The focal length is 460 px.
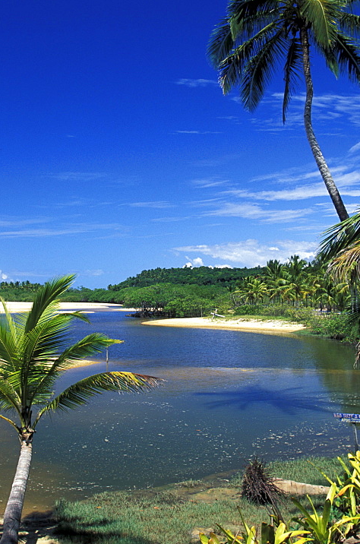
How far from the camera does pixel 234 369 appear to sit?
2989cm

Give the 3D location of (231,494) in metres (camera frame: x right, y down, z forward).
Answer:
(1.12, 4.86, 10.27)

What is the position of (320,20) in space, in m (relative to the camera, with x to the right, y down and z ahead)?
(3.03, -5.41, 9.83)

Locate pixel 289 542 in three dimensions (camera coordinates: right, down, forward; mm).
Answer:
(1430, 3516, 6163)

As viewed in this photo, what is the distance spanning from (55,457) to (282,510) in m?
7.29

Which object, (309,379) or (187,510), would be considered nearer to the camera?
(187,510)

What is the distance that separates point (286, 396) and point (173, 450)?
359 inches

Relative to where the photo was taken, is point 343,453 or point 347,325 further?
point 343,453

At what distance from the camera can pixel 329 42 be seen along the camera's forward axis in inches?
383

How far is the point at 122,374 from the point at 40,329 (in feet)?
5.19

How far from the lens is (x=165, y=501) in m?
10.1

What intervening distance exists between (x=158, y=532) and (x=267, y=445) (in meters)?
7.14

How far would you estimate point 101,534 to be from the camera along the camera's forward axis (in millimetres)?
7966

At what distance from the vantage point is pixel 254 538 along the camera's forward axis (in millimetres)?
5949

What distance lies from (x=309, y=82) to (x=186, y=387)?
54.4 ft

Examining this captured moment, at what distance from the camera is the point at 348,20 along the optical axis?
37.3 ft

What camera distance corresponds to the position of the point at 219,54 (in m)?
12.9

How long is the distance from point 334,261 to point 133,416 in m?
12.9

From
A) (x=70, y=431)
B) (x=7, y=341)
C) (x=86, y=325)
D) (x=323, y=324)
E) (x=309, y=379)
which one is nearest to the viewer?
(x=7, y=341)

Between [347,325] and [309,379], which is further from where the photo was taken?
[309,379]

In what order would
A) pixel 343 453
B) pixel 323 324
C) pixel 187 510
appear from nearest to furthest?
pixel 187 510 < pixel 343 453 < pixel 323 324

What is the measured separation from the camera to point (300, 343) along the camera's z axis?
43780 mm

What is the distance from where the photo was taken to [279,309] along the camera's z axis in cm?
6622
